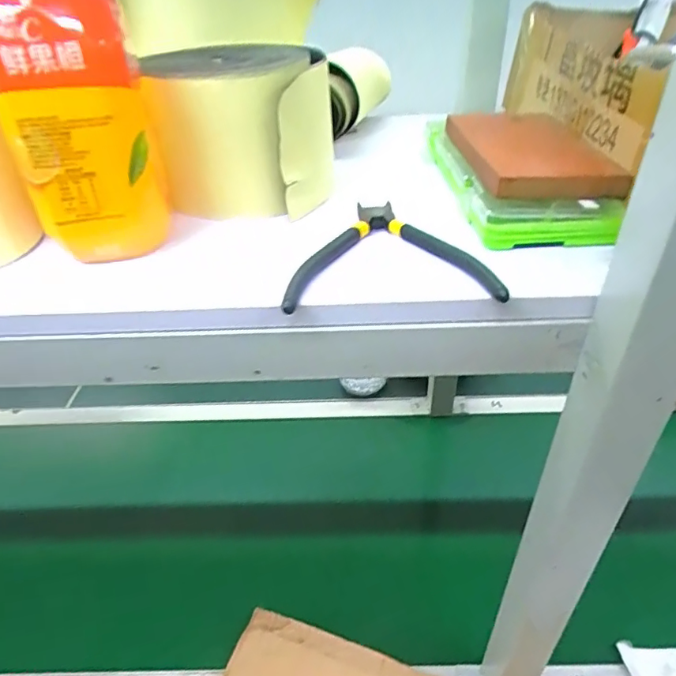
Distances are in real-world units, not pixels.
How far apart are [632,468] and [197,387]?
0.746m

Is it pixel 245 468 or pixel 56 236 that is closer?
pixel 56 236

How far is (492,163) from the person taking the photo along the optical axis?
14.69 inches

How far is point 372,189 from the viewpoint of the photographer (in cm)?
47.6

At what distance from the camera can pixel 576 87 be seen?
1.332 ft

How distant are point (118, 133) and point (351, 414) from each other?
2.303 feet

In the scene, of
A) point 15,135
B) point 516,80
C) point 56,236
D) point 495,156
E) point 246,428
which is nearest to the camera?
point 15,135

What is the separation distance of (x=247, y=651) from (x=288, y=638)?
0.161ft

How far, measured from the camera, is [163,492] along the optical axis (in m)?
0.994

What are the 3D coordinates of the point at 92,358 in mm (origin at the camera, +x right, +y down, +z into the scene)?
(-151, 12, 316)

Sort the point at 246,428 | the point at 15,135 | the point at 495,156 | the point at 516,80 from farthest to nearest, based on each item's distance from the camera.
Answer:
the point at 246,428
the point at 516,80
the point at 495,156
the point at 15,135

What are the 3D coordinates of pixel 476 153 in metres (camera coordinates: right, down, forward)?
(0.104, -0.138, 0.384)

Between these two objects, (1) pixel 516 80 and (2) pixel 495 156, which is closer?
(2) pixel 495 156

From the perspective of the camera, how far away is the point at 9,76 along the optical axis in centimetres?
27.2

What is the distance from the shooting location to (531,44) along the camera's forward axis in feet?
1.632

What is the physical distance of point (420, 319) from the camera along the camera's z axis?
0.302 metres

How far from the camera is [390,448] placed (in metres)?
0.954

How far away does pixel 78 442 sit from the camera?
97.3 cm

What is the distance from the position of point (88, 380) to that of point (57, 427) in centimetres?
74.9

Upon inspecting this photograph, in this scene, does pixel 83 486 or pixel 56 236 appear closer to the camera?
pixel 56 236

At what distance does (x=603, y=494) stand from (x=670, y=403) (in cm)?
8.3

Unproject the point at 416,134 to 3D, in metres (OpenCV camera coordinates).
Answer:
(0.083, -0.216, 0.544)

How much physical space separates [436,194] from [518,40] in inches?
7.63
